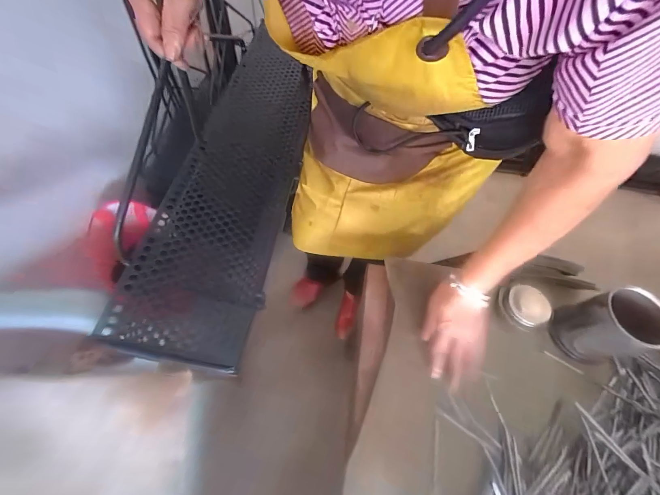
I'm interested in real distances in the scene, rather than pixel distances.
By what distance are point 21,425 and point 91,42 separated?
95.7cm

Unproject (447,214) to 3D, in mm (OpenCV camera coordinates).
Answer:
(218, -60, 545)

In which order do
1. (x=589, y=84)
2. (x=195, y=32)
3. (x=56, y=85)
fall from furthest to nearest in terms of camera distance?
1. (x=56, y=85)
2. (x=195, y=32)
3. (x=589, y=84)

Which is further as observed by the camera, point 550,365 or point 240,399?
point 240,399

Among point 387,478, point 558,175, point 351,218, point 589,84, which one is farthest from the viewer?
point 351,218

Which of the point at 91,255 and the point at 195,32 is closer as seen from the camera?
the point at 195,32

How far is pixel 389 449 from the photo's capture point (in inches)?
14.62

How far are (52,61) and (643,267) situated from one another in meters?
2.194

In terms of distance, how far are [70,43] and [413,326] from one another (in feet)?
3.520

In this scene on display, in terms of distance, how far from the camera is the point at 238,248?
38.0 cm

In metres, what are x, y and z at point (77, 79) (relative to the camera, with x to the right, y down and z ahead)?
(-0.633, -0.422, 0.737)

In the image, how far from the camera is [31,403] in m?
0.422

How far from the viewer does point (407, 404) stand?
403 mm

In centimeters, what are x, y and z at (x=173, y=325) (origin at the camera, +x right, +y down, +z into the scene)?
(-17.9, 9.0, 33.5)

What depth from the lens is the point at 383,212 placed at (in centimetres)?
54.8

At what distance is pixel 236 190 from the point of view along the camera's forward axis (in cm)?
40.0

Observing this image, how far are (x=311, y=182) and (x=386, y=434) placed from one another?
1.340ft

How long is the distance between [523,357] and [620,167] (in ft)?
1.412

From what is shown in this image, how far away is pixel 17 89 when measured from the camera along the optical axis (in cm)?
52.0

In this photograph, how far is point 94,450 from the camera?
17.58 inches

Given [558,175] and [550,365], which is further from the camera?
[550,365]

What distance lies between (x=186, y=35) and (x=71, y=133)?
0.565m

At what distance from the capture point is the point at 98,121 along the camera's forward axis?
78.2 centimetres
